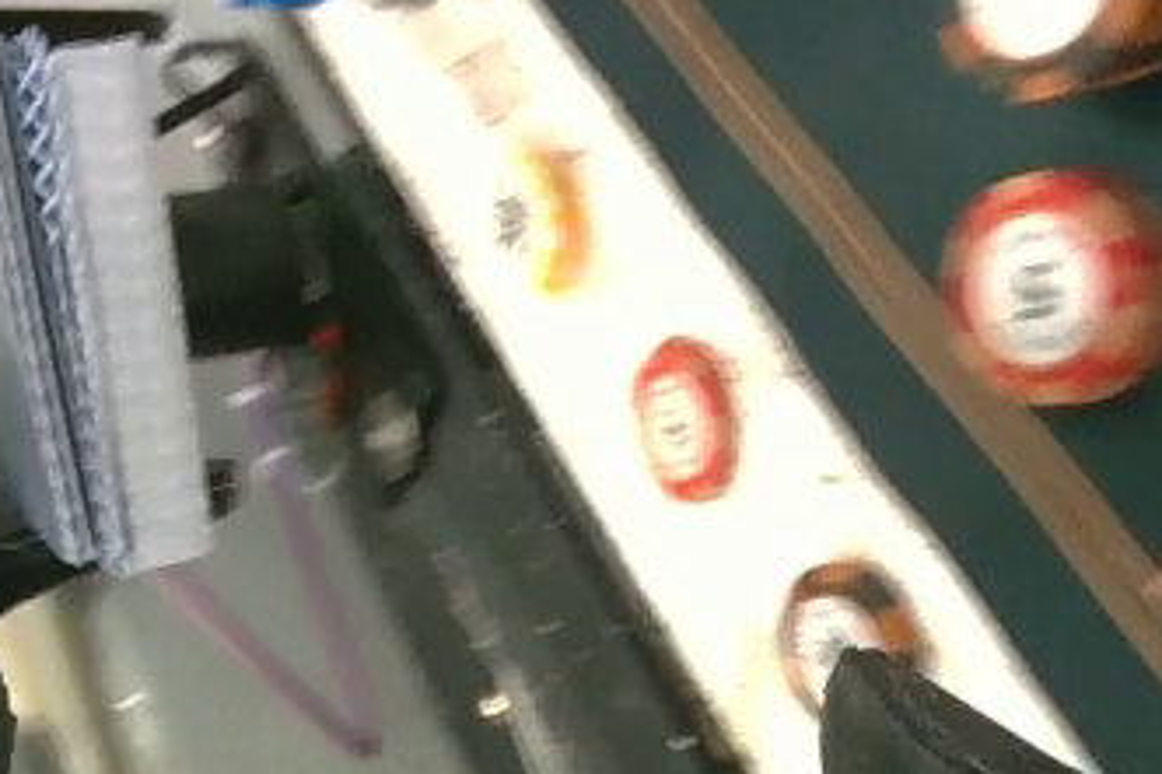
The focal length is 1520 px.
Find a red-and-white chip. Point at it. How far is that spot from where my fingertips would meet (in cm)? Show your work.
Where the fingertips would meet: pixel (421, 675), depth ≈ 14.9 cm
Red-and-white chip: pixel (687, 411), depth ≈ 37.3 cm
Forward = object depth − fingertip depth = 37.3 − 14.9 = 22.4 cm
Right of the fingertips ≈ 5.7 cm
Down from the fingertips ≈ -3.6 cm
Straight-line distance = √(forward² + right² + down²) = √(22.4² + 5.7² + (-3.6)²) = 23.4 cm
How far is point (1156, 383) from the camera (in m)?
0.26
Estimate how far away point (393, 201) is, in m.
0.52
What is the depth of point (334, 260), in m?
0.55
